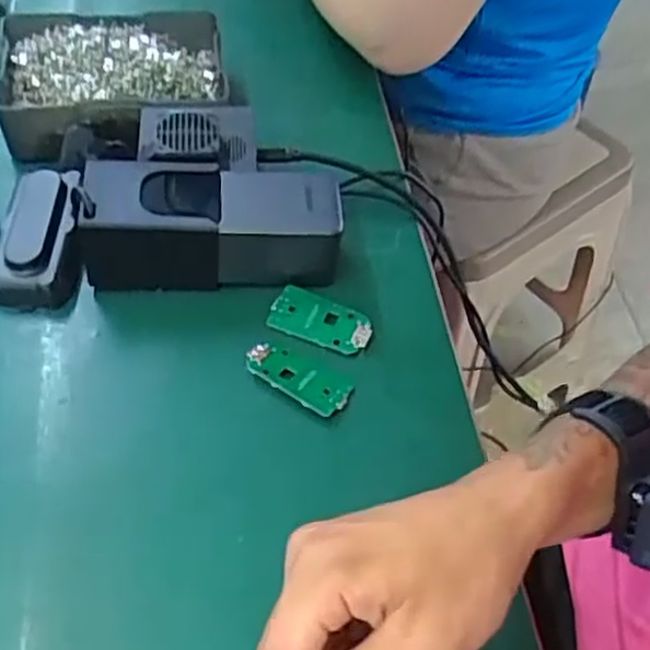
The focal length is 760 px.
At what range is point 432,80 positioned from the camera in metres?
0.715

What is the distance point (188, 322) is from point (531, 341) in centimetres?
105.6

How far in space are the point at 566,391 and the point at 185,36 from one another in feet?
2.858

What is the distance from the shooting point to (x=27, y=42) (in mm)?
579

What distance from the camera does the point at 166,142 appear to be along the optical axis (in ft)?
1.626

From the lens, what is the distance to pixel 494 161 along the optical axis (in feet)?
2.593

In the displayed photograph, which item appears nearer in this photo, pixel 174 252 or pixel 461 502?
pixel 461 502

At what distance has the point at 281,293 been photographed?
488mm

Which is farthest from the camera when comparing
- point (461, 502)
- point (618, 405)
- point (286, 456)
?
point (286, 456)

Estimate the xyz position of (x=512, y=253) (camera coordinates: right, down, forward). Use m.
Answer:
(0.215, -0.079, 0.897)

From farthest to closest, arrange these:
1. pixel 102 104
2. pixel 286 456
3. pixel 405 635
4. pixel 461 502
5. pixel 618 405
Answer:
pixel 102 104 → pixel 286 456 → pixel 618 405 → pixel 461 502 → pixel 405 635

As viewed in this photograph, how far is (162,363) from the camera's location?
1.498ft

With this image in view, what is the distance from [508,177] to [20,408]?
0.563 metres

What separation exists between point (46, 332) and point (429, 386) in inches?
9.25

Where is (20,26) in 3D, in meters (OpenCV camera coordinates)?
(-0.228, -0.220, 0.586)

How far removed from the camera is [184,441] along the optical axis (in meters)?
0.427

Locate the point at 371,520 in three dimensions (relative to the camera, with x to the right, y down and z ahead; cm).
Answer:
(1.7, 7.5, 28.4)

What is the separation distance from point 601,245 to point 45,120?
74.2 centimetres

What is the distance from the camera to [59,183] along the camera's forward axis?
0.517m

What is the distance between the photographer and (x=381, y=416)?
436mm

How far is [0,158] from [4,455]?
9.42 inches

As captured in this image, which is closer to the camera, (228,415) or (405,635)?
(405,635)

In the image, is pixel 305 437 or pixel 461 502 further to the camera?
pixel 305 437
